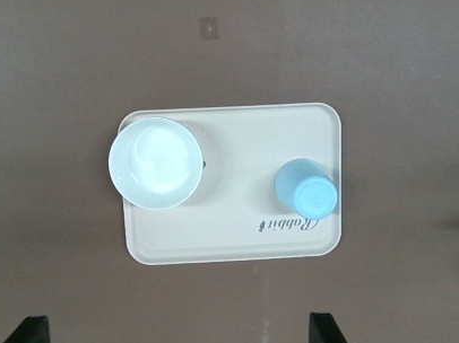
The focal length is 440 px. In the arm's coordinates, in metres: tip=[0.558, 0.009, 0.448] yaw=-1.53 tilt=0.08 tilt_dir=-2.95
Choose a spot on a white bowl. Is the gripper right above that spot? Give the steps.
White bowl: pixel (156, 157)
Spot straight below the gripper: (197, 153)
Gap right in the image ≈ -0.056 m
Gap up in the image ≈ -0.007 m
Image right, in the arm's axes = (cos(yaw), sin(yaw)) = (cos(-1.53), sin(-1.53)) = (0.041, -0.999)
Image up, in the arm's axes = (-sin(yaw), cos(yaw)) = (0.999, 0.041)
Move = gap right × image right + gap up × image up = -0.056 × (0.041, -0.999) + (-0.007) × (0.999, 0.041) = (-0.009, 0.056) m
Target = tip + move = (0.558, 0.009) + (-0.009, 0.056) = (0.549, 0.065) m
Distance to move = √((-0.009)² + 0.056²) = 0.057 m
Lined up (within 0.02 m)? 0.057 ≥ 0.02, so no
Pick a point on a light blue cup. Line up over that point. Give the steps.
Light blue cup: pixel (304, 188)
Spot straight below the gripper: (197, 153)
Gap right in the image ≈ 0.128 m
Gap up in the image ≈ -0.038 m
Image right, in the arm's axes = (cos(yaw), sin(yaw)) = (cos(-1.53), sin(-1.53)) = (0.041, -0.999)
Image up, in the arm's axes = (-sin(yaw), cos(yaw)) = (0.999, 0.041)
Move = gap right × image right + gap up × image up = 0.128 × (0.041, -0.999) + (-0.038) × (0.999, 0.041) = (-0.033, -0.129) m
Target = tip + move = (0.558, 0.009) + (-0.033, -0.129) = (0.525, -0.120) m
Distance to move = √((-0.033)² + (-0.129)²) = 0.133 m
Lined up before the move (within 0.02 m)? 0.133 ≥ 0.02, so no
